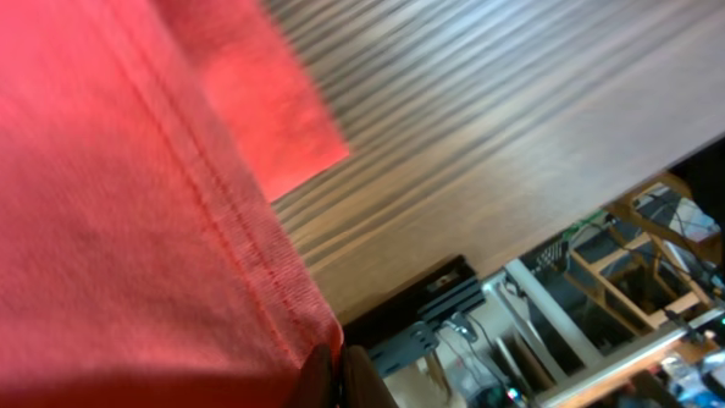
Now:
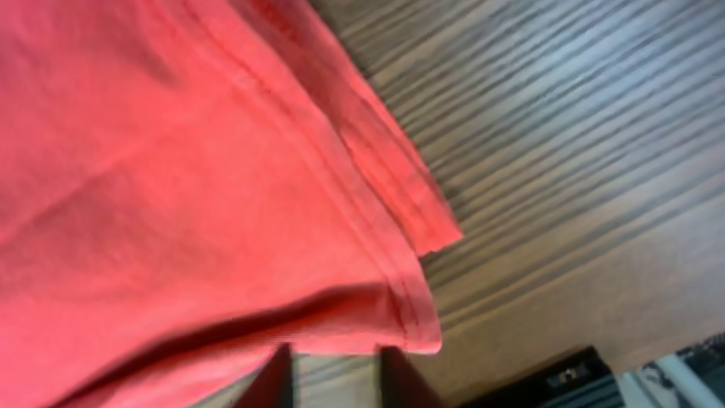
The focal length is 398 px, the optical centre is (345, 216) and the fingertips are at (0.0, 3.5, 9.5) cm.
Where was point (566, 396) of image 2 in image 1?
[442, 297]
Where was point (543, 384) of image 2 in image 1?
[424, 290]
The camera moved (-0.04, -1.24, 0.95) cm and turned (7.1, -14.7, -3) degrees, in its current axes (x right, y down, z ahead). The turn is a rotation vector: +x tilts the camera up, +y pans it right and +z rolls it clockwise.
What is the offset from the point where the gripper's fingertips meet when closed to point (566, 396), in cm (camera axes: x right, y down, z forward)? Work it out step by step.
Match in image 1: (442, 297)
Lens distortion: small, but the parallax is too slight for a reliable depth
Estimated depth: about 24.4 cm
Right of the camera: about 13.8 cm
Down from the camera: about 11.2 cm
From the fingertips = (right, down, depth) - fingertips = (13.8, 11.2, 24.4) - (0.0, 3.5, 9.5) = (13.8, 7.7, 14.9) cm
Would closing now pinch that exact spot? no
